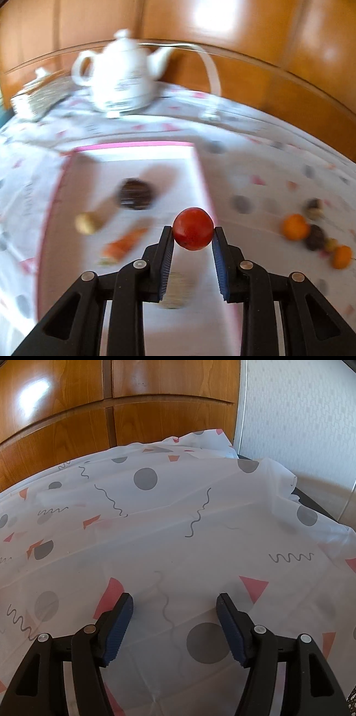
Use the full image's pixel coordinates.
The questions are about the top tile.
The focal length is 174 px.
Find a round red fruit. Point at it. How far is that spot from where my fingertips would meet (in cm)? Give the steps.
Where the fingertips would meet: pixel (191, 230), depth ≈ 13.1 cm
Round red fruit: pixel (193, 229), depth ≈ 10.7 cm
Ahead = object depth - fingertip depth = 10.7 - 13.1 = -2.4 cm
Right of the fingertips ≈ 0.1 cm
Down from the fingertips ≈ -0.8 cm
Straight-line distance = sqrt(ahead^2 + right^2 + down^2) = sqrt((-2.4)^2 + 0.1^2 + (-0.8)^2) = 2.5 cm
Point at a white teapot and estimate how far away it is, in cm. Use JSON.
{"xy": [121, 74], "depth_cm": 26.5}
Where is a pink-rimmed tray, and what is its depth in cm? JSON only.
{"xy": [181, 177], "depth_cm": 24.1}
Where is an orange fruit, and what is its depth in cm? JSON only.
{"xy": [294, 227], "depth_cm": 19.4}
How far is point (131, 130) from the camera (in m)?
0.295
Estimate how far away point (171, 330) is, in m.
0.121
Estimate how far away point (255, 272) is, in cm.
6.9
